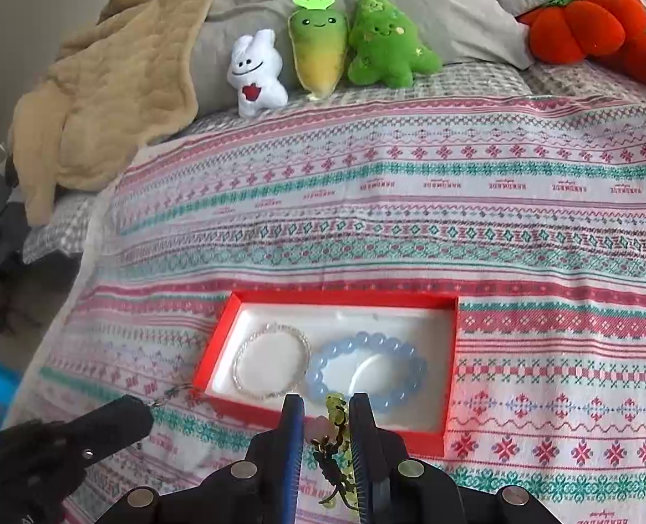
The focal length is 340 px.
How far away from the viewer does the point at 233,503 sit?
0.059m

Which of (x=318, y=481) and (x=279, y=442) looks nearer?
(x=279, y=442)

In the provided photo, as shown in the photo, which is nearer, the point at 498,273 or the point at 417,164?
the point at 498,273

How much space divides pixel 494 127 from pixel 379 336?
0.301m

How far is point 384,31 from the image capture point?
48.3 centimetres

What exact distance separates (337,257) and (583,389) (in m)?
0.232

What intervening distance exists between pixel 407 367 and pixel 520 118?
0.337 metres

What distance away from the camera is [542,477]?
0.147 meters

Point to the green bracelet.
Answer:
[339,446]

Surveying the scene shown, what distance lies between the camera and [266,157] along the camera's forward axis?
46.2 centimetres

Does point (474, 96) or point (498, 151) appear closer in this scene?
point (498, 151)

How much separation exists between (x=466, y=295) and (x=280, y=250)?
0.608 ft

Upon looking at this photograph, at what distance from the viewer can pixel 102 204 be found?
26.56 inches

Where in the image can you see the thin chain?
(171, 394)

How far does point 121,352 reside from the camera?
1.051ft

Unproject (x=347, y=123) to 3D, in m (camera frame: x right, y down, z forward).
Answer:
(0.031, -0.185, 0.428)

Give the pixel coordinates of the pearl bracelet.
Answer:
[271,363]

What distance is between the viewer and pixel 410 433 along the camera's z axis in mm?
157

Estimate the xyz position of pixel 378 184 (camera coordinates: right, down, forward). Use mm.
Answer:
(59, -85, 363)

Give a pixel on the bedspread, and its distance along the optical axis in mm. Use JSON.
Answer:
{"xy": [548, 233], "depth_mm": 265}

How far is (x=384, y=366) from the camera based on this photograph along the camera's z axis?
0.208 m

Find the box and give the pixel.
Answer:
(445, 371)
